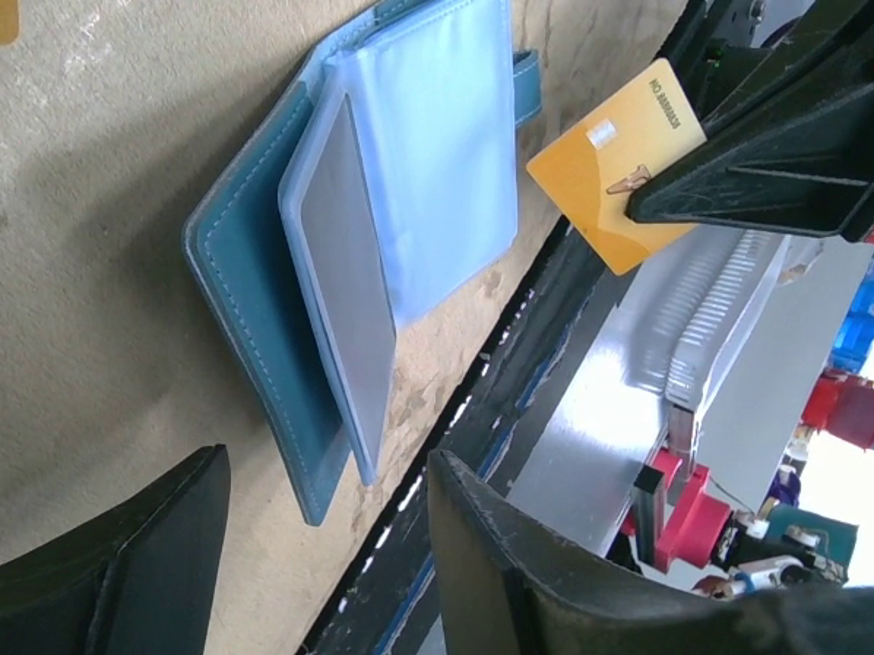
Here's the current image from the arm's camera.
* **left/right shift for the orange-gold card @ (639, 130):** 4 in to the right.
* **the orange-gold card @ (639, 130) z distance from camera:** 9 in.
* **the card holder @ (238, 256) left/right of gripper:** Left.
